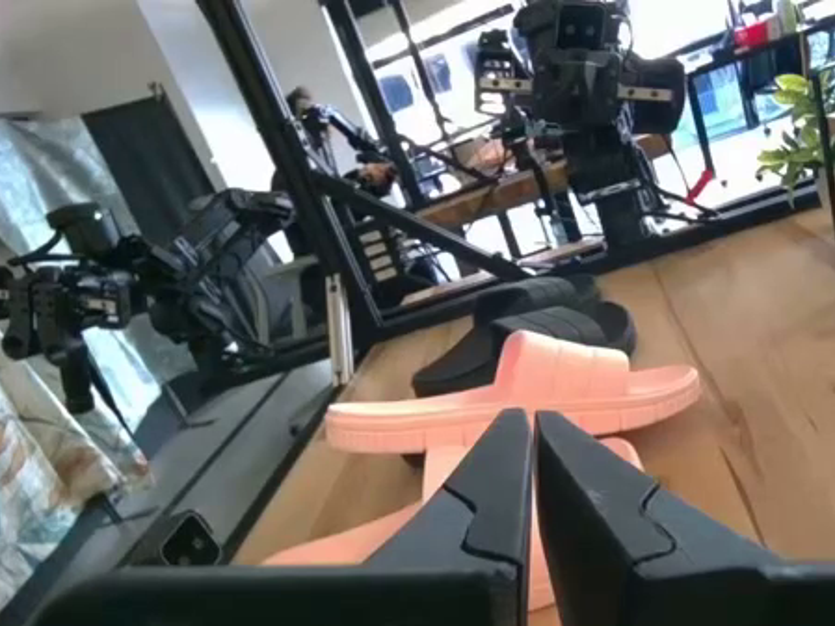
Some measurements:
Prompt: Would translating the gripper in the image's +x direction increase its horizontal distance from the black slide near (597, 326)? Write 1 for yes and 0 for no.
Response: 0

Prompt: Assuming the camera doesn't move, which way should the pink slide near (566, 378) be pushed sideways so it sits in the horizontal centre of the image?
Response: Left.

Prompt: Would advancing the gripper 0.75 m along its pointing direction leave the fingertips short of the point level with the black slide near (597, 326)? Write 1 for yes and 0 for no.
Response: 0

